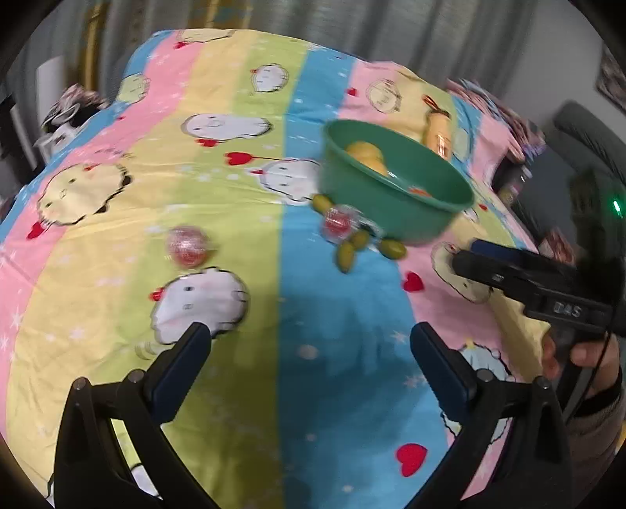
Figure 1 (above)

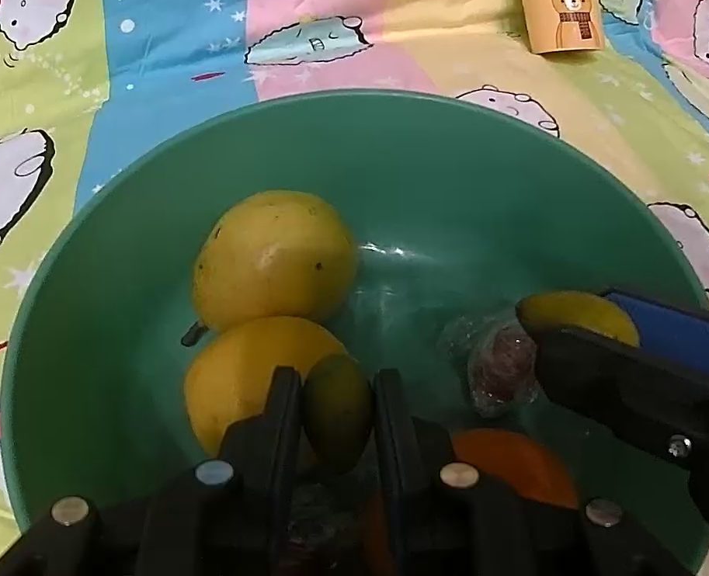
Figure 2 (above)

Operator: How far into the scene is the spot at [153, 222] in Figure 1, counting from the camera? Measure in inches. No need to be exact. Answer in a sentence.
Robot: I'd say 7 inches.
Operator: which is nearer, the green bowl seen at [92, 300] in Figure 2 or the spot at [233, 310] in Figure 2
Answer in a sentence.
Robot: I'd say the green bowl seen at [92, 300] in Figure 2.
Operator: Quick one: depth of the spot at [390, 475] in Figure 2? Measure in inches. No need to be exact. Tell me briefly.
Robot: Maybe 3 inches.
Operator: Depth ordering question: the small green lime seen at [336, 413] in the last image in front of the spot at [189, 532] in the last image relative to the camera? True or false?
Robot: False.
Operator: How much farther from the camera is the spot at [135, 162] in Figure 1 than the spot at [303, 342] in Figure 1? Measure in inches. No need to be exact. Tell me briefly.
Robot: Approximately 3 inches.
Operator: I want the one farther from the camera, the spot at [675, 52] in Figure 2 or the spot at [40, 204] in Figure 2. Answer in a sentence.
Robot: The more distant is the spot at [675, 52] in Figure 2.
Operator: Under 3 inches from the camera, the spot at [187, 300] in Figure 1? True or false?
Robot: False.
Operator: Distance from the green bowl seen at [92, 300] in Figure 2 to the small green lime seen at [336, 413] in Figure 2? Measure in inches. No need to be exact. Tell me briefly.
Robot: roughly 4 inches
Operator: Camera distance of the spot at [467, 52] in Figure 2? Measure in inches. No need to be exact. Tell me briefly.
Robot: About 14 inches.
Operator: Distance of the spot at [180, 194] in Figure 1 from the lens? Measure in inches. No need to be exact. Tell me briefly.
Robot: Estimated at 9 inches.
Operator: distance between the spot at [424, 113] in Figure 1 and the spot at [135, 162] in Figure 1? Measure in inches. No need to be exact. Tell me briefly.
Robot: About 26 inches.
